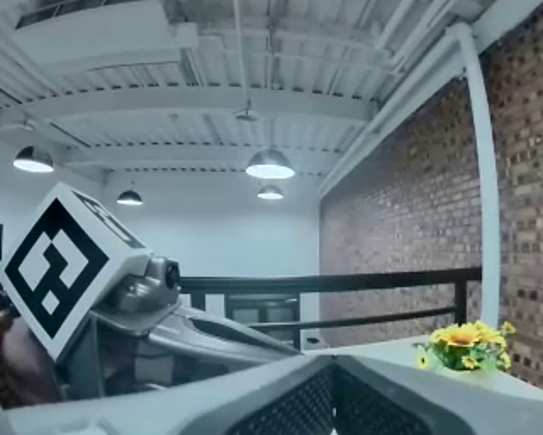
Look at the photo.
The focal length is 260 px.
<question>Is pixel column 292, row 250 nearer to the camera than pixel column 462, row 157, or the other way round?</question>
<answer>I'd say pixel column 462, row 157.</answer>
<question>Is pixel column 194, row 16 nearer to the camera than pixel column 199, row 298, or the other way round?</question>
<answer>I'd say pixel column 199, row 298.</answer>
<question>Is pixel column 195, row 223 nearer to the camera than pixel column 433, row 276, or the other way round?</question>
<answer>I'd say pixel column 433, row 276.</answer>
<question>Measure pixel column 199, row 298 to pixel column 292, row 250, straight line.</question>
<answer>Best guess: 4.41 m.</answer>
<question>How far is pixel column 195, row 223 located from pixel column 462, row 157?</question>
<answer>Close to 5.05 m.</answer>
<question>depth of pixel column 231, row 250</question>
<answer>About 5.45 m from the camera.</answer>
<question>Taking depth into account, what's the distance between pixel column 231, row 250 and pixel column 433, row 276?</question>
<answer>approx 4.63 m</answer>
